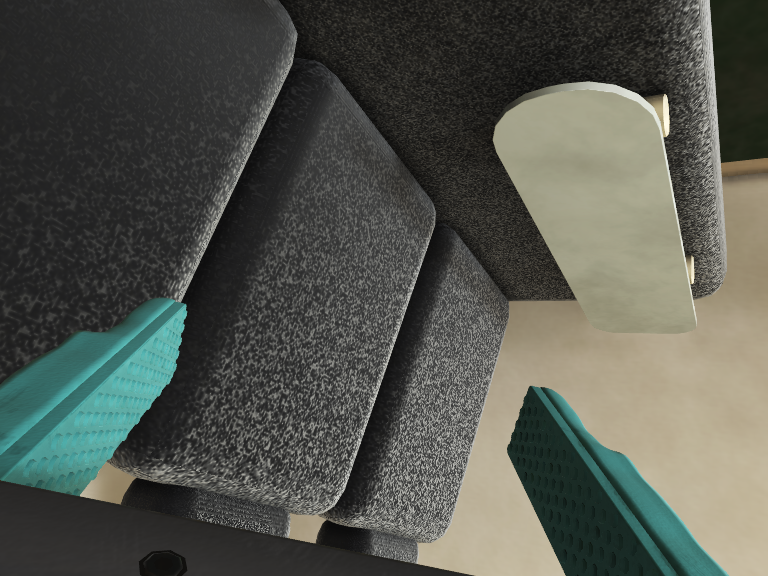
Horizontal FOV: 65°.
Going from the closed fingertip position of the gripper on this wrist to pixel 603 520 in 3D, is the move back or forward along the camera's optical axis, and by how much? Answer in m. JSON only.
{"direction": "back", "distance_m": 0.057}

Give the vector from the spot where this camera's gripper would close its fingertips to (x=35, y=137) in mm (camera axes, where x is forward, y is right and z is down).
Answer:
(342, -297, -161)

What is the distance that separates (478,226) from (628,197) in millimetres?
381

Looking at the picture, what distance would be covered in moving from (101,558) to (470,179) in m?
1.015

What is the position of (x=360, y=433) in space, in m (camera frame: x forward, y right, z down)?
(0.991, -0.039, 0.241)

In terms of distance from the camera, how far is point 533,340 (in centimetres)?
168.4

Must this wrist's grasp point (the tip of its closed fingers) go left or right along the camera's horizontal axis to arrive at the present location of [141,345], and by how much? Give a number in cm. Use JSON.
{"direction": "left", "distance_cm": 4.7}

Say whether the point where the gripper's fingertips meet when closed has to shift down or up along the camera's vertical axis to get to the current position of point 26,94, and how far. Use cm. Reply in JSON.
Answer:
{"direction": "up", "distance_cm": 19.5}

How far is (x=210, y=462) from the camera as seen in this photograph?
73.4 cm

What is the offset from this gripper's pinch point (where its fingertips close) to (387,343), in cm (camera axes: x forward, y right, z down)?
(83.9, 1.5, 6.6)

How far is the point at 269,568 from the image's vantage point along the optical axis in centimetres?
6.5

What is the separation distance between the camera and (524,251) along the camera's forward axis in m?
1.232

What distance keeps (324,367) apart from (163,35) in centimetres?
48.7

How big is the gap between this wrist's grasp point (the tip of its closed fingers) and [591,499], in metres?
0.077

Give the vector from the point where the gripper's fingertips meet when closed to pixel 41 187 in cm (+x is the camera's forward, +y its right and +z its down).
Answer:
(35.1, -29.7, -11.8)

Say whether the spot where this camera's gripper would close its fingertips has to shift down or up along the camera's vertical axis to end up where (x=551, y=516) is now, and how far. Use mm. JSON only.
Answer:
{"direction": "down", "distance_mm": 29}

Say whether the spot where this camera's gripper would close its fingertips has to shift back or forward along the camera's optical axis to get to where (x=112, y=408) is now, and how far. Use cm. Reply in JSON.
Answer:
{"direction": "back", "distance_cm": 5.6}

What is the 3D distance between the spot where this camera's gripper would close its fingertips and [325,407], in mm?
738

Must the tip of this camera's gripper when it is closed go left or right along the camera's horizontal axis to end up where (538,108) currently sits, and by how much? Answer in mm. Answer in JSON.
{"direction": "right", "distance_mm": 192}

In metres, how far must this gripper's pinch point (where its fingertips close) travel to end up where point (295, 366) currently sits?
0.668
